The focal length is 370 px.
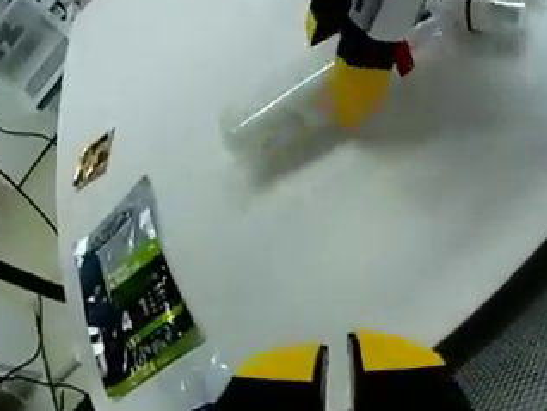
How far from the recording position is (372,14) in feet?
0.478

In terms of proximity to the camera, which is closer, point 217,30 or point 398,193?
point 398,193

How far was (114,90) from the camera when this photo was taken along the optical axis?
17.40 inches

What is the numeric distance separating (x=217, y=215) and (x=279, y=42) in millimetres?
168

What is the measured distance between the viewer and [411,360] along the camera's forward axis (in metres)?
0.088

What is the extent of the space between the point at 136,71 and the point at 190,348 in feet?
1.172

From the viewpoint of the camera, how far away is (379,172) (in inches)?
8.16

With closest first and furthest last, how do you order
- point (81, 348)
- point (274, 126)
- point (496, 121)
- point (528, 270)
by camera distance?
1. point (528, 270)
2. point (496, 121)
3. point (274, 126)
4. point (81, 348)

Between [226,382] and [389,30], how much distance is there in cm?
21.6

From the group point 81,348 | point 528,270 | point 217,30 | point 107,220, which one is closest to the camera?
point 528,270

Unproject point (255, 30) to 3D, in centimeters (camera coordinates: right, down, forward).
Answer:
(-2.3, -17.3, 33.4)

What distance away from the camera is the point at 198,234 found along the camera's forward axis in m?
0.258

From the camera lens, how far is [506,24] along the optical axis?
18.3cm

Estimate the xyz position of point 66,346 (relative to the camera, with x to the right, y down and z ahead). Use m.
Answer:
(-0.984, 0.662, 1.400)

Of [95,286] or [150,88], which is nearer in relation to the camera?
[95,286]

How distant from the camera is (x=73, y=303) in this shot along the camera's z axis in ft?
1.013

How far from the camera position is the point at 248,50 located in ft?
1.060

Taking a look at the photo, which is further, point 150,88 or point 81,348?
point 150,88

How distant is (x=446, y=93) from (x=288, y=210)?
12.7 cm

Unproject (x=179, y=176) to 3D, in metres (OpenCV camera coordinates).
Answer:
(-0.078, -0.023, 0.295)

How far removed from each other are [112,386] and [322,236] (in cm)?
20.6

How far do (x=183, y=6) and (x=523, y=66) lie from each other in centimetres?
45.3

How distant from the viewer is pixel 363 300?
18.3 centimetres
